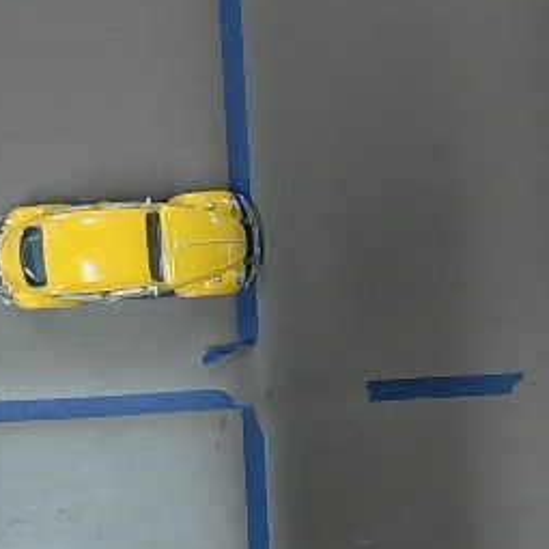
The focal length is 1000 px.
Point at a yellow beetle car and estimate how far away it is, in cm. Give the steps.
Pixel: (192, 244)
Edges: (120, 204), (127, 298)
Apparent span = √((127 − 120)² + (298 − 204)²) = 94 px
True span ≈ 4.2 cm
Distance = focal length × true span ÷ apparent span = 1000 × 4.2 ÷ 94 = 44.7 cm
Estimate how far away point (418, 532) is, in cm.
49.2
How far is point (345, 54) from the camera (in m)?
0.470
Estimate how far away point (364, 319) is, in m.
0.483
